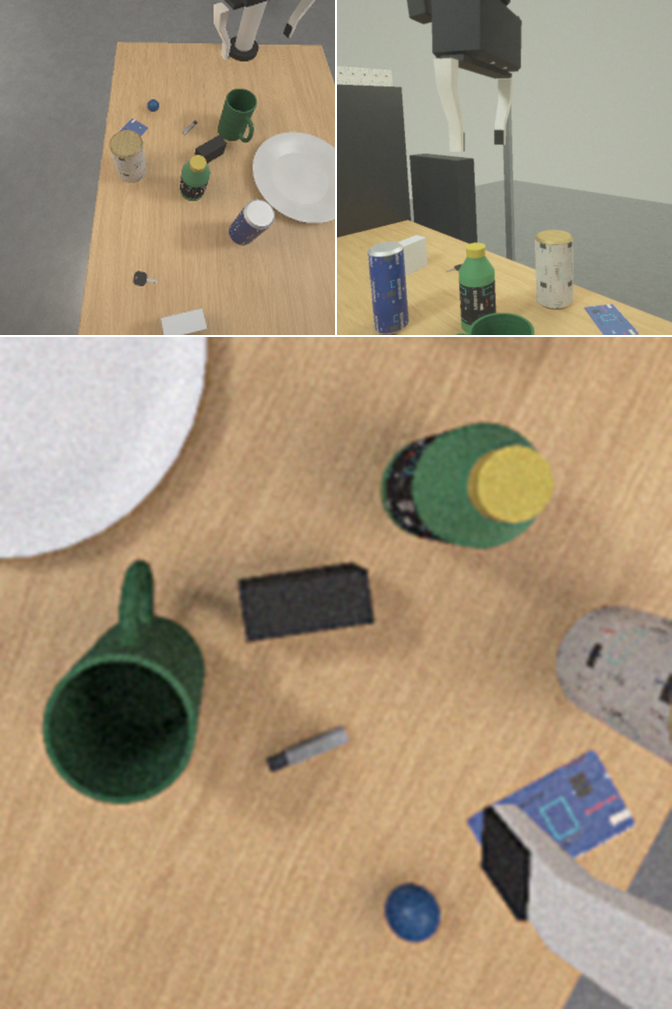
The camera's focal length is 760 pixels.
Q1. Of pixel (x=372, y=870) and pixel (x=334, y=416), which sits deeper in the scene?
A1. pixel (x=372, y=870)

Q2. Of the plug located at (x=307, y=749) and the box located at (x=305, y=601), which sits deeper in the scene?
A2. plug

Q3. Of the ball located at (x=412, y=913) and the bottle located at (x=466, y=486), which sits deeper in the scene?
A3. ball

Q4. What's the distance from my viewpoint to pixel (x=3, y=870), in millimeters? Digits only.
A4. 451

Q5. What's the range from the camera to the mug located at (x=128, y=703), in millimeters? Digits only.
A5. 434

